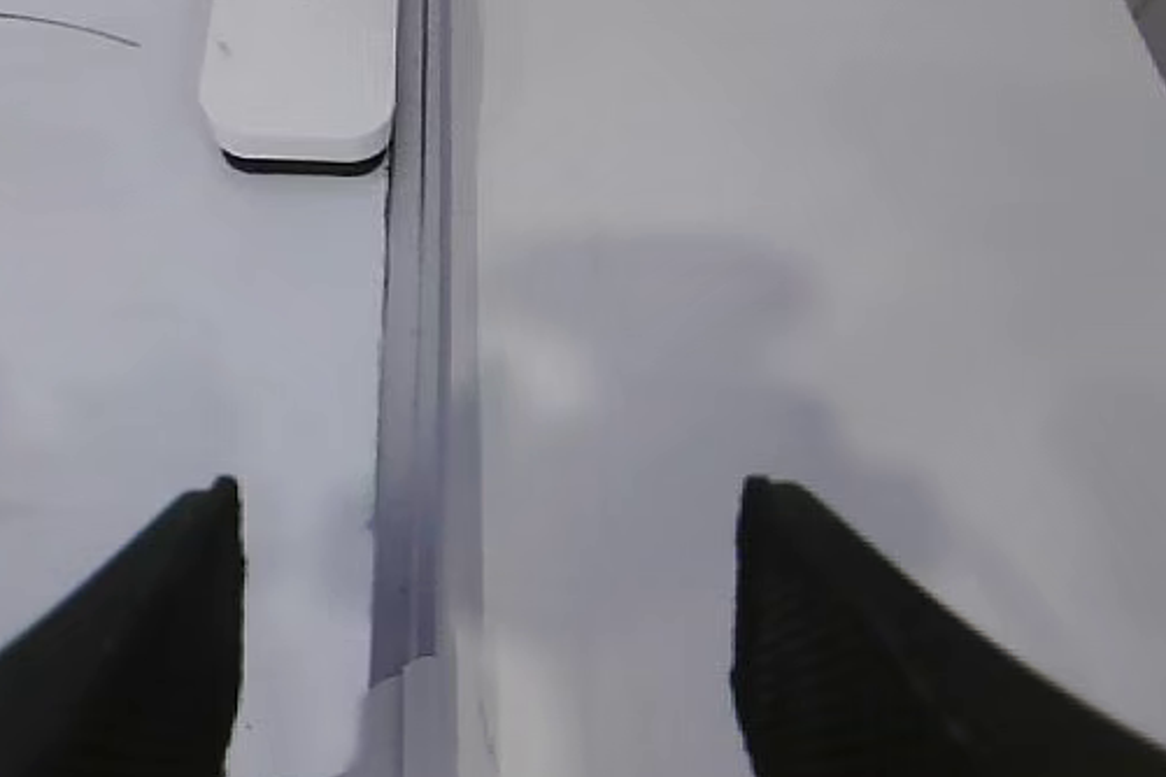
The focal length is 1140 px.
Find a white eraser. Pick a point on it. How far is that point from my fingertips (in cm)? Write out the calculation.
Where the fingertips would meet: pixel (485, 560), depth ≈ 12.1 cm
White eraser: pixel (301, 36), depth ≈ 37.2 cm
Forward = object depth − fingertip depth = 37.2 − 12.1 = 25.1 cm
Right of the fingertips ≈ -6.2 cm
Down from the fingertips ≈ -11.8 cm
Total distance = √(forward² + right² + down²) = √(25.1² + (-6.2)² + (-11.8)²) = 28.4 cm
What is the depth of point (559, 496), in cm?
32.9
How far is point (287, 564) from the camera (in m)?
0.30
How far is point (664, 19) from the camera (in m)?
0.45
